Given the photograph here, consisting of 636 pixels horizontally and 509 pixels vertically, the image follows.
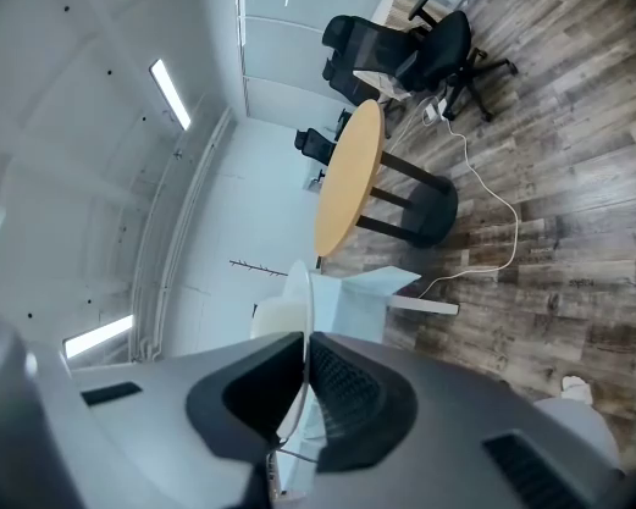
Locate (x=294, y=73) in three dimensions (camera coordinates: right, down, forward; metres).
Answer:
(-0.309, -2.652, 2.016)

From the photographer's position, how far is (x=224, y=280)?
10.509 ft

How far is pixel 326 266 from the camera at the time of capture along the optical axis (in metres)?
3.28

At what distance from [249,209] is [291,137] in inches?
71.99

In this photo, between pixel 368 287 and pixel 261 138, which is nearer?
pixel 368 287

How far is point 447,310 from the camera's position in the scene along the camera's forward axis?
33.34 inches

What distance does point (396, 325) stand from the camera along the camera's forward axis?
4.333ft

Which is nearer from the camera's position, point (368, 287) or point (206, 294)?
point (368, 287)

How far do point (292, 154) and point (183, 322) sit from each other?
4010 mm

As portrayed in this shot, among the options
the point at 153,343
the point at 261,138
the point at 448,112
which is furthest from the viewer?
the point at 261,138

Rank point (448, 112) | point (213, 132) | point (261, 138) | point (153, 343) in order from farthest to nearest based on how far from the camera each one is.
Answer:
point (261, 138) → point (213, 132) → point (153, 343) → point (448, 112)

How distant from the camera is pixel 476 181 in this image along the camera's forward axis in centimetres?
85.1

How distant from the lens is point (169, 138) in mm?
2463

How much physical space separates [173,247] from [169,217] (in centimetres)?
75.6

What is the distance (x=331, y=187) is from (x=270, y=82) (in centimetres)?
264.5

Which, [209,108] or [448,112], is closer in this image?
[448,112]

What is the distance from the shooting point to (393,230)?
114.6 centimetres

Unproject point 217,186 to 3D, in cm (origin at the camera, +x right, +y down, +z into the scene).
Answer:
(-197.7, -133.9, 323.1)

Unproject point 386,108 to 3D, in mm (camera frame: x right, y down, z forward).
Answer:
(925, -1895, 1954)

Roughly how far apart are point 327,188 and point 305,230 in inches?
92.27

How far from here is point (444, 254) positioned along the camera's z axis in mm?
1036

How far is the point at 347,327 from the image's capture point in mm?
653

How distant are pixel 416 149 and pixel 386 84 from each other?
0.65m
